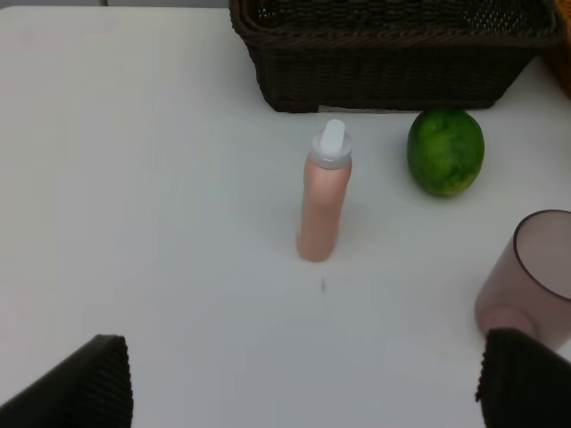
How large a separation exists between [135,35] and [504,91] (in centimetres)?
38.6

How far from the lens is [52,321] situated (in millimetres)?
391

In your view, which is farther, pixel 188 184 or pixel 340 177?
pixel 188 184

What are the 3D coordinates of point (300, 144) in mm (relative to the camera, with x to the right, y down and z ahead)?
(9, -68, 509)

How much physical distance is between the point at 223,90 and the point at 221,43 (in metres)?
0.076

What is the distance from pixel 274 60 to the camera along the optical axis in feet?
1.554

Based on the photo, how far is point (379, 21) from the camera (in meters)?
0.618

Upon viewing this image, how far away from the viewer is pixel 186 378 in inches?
14.66

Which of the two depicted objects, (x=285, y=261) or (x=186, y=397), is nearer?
(x=186, y=397)

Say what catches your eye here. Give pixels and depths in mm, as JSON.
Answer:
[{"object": "green fruit", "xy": [445, 152], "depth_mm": 442}, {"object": "dark basket", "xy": [393, 62], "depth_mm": 480}, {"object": "pink bottle", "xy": [323, 205], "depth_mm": 374}]

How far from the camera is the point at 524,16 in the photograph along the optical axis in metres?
0.543

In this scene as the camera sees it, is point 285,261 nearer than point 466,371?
No

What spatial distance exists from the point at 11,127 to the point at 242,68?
228mm

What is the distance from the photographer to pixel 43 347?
1.244 feet

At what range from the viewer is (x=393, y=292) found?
1.387 feet

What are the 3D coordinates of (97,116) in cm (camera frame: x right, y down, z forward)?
(-18.1, -9.5, 51.2)

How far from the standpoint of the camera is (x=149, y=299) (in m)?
0.406

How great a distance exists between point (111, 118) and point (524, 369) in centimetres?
47.8
